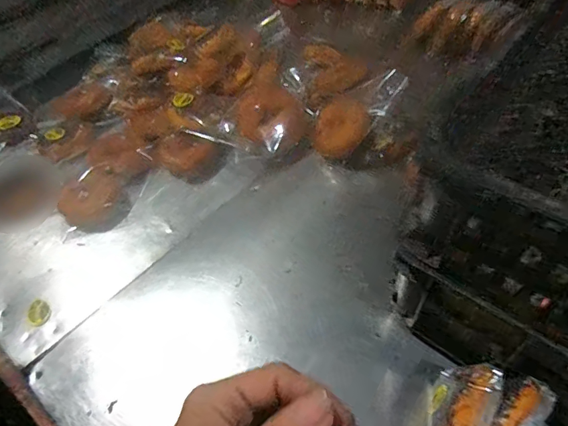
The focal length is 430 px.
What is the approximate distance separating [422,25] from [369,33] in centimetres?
19.4

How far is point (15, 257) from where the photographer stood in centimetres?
62.3

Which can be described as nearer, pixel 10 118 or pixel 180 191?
pixel 180 191

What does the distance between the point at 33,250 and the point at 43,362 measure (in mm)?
177

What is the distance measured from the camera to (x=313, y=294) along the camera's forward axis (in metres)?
0.575

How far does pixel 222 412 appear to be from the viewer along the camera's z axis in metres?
0.212

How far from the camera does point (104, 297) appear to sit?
0.586 m

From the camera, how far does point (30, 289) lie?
59.2cm

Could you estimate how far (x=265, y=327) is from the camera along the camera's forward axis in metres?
0.561

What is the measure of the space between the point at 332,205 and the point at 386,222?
9.1cm

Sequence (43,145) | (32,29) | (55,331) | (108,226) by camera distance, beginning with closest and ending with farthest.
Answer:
(55,331) → (108,226) → (43,145) → (32,29)

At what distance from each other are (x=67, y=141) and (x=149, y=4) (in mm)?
526

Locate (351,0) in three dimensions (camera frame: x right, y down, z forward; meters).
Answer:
(0.165, -0.517, 1.050)

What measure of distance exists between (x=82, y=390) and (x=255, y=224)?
31.1 cm

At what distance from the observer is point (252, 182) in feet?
2.370

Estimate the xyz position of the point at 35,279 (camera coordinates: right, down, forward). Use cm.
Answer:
(-34.7, 9.3, 60.3)

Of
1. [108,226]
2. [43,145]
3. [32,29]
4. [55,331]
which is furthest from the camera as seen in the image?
[32,29]

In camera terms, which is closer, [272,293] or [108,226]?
[272,293]

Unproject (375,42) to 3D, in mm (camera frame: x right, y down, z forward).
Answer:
(227, -423, 1071)

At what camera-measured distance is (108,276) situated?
0.605 meters

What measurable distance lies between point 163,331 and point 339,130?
0.408m

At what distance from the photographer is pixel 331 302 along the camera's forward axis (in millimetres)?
566

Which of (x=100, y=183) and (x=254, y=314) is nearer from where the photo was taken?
(x=254, y=314)
